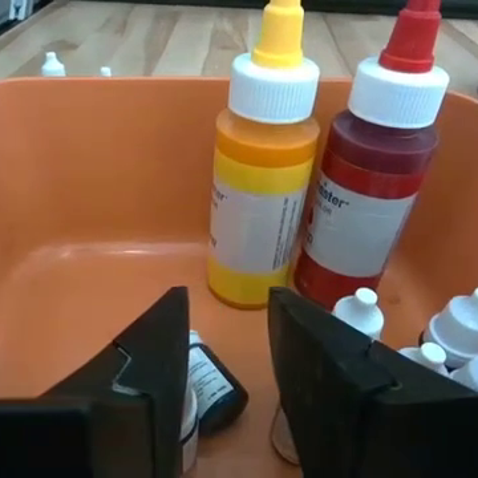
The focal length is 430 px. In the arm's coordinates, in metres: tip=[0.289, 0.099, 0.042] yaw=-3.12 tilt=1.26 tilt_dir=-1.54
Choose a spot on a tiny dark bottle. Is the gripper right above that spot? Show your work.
Tiny dark bottle: pixel (215, 383)
Going straight down, the gripper lands at: (234, 390)
Offset right in the picture ≈ -0.005 m
Offset up in the picture ≈ 0.001 m
Picture right, in the arm's axes = (cos(yaw), sin(yaw)) = (cos(-3.12), sin(-3.12)) = (-1.000, -0.022)
Picture up, in the arm's axes = (-sin(yaw), cos(yaw)) = (0.022, -1.000)
Move = offset right · picture right + offset up · picture up = -0.005 · (-1.000, -0.022) + 0.001 · (0.022, -1.000) = (0.005, -0.001) m
Goal = tip + move = (0.289, 0.099) + (0.005, -0.001) = (0.294, 0.098) m
Distance to move = √(0.005² + (-0.001)²) = 0.005 m
Lined up (within 0.02 m)? 0.005 < 0.02, so yes
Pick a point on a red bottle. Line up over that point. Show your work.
Red bottle: pixel (372, 186)
Going straight down, the gripper lands at: (234, 390)
Offset right in the picture ≈ 0.047 m
Offset up in the picture ≈ 0.047 m
Picture right, in the arm's axes = (cos(yaw), sin(yaw)) = (cos(-3.12), sin(-3.12)) = (-1.000, -0.022)
Picture up, in the arm's axes = (-sin(yaw), cos(yaw)) = (0.022, -1.000)
Move = offset right · picture right + offset up · picture up = 0.047 · (-1.000, -0.022) + 0.047 · (0.022, -1.000) = (-0.046, -0.048) m
Goal = tip + move = (0.289, 0.099) + (-0.046, -0.048) = (0.243, 0.051) m
Distance to move = √((-0.046)² + (-0.048)²) = 0.066 m
Lined up before moving (within 0.02 m)? 0.066 ≥ 0.02, so no
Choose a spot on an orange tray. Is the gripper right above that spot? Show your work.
Orange tray: pixel (39, 173)
Going straight down, the gripper lands at: (234, 390)
Offset right in the picture ≈ -0.077 m
Offset up in the picture ≈ 0.085 m
Picture right, in the arm's axes = (cos(yaw), sin(yaw)) = (cos(-3.12), sin(-3.12)) = (-1.000, -0.022)
Picture up, in the arm's axes = (-sin(yaw), cos(yaw)) = (0.022, -1.000)
Move = offset right · picture right + offset up · picture up = -0.077 · (-1.000, -0.022) + 0.085 · (0.022, -1.000) = (0.079, -0.083) m
Goal = tip + move = (0.289, 0.099) + (0.079, -0.083) = (0.368, 0.016) m
Distance to move = √(0.079² + (-0.083)²) = 0.115 m
Lined up (within 0.02 m)? 0.115 ≥ 0.02, so no
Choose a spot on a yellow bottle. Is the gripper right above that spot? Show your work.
Yellow bottle: pixel (263, 186)
Going straight down, the gripper lands at: (234, 390)
Offset right in the picture ≈ 0.012 m
Offset up in the picture ≈ 0.047 m
Picture right, in the arm's axes = (cos(yaw), sin(yaw)) = (cos(-3.12), sin(-3.12)) = (-1.000, -0.022)
Picture up, in the arm's axes = (-sin(yaw), cos(yaw)) = (0.022, -1.000)
Move = offset right · picture right + offset up · picture up = 0.012 · (-1.000, -0.022) + 0.047 · (0.022, -1.000) = (-0.011, -0.047) m
Goal = tip + move = (0.289, 0.099) + (-0.011, -0.047) = (0.278, 0.052) m
Distance to move = √((-0.011)² + (-0.047)²) = 0.048 m
Lined up (within 0.02 m)? 0.048 ≥ 0.02, so no
